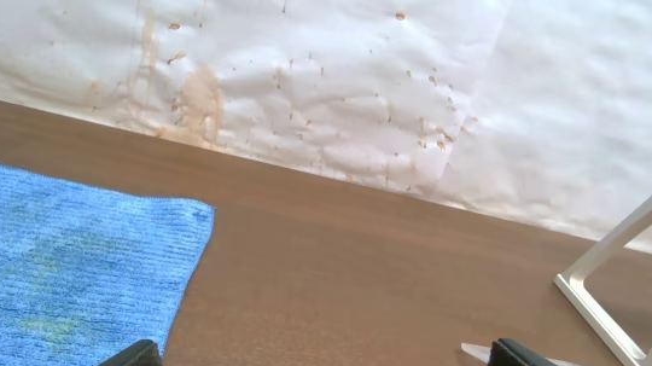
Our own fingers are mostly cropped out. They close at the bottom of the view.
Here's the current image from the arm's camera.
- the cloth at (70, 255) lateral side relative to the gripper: Left
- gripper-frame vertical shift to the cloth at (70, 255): 10.1 centimetres down
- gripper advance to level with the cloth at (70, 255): 19.6 centimetres
